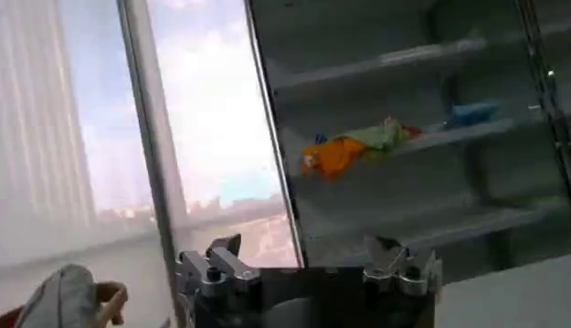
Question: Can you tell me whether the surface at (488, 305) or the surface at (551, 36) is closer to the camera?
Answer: It's the surface at (488, 305).

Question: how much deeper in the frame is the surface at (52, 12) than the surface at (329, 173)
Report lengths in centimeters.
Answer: I'd say 64 centimetres.

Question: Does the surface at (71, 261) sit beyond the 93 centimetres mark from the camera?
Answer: yes

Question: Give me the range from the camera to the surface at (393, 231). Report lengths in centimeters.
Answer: That's 125 centimetres.

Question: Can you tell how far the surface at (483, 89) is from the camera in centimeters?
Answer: Roughly 129 centimetres from the viewpoint.

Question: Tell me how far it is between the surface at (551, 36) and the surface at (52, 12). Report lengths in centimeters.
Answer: I get 254 centimetres.

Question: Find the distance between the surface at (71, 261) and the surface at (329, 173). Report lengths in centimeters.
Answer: The distance is about 151 centimetres.

